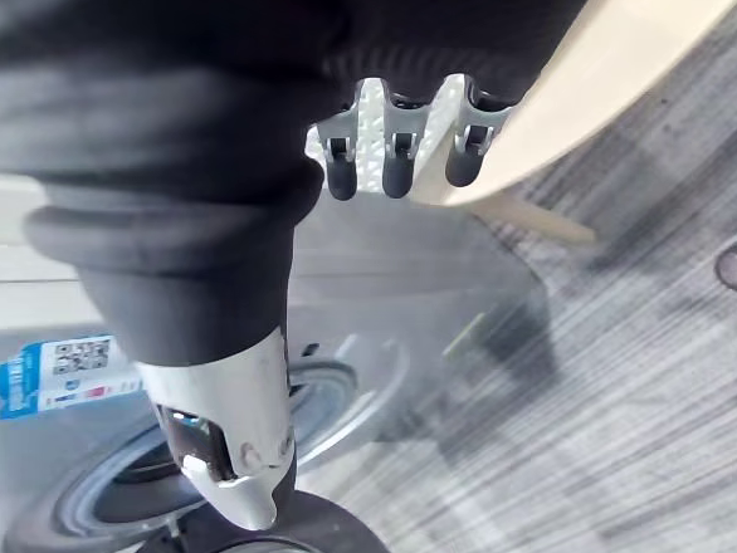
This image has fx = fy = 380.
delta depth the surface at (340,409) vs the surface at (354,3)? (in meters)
0.500
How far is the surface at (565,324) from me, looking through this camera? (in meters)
0.619
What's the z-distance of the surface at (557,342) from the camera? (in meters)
0.629
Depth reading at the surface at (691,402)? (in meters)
0.518
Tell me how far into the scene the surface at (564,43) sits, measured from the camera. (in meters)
0.218
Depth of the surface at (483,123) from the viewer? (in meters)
0.131
